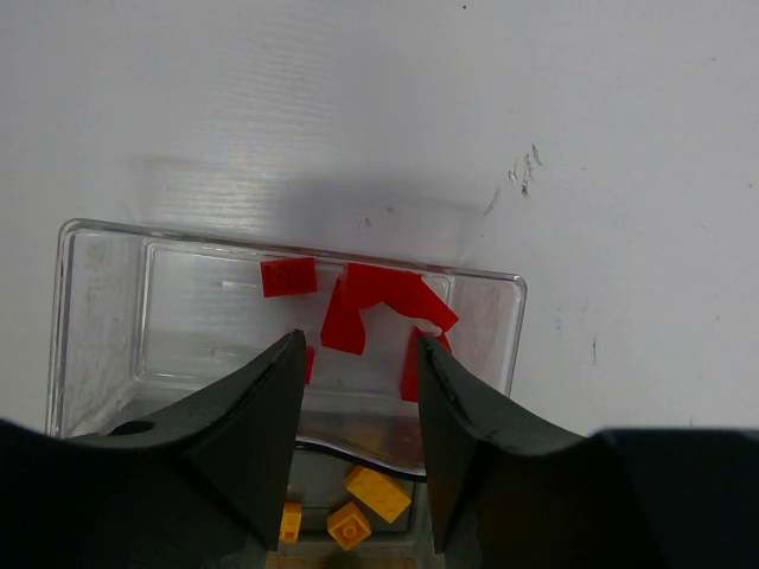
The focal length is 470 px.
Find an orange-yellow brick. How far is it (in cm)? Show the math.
Position in the image: (375, 488)
Edges: (352, 471), (403, 510)
Apparent size = sqrt((403 - 352)^2 + (510 - 471)^2) = 64 px
Actual size: about 3.4 cm
Distance = focal length * actual size / apparent size = 470 * 3.4 / 64 = 25.0 cm
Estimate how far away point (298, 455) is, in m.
0.23
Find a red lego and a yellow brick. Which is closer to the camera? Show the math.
Red lego: at (286, 277), depth: about 20.8 cm
Yellow brick: at (349, 526), depth: about 23.2 cm
Compare the depths: 20.8 < 23.2
Closer: red lego
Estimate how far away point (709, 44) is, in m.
0.24
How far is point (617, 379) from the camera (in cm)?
26.1
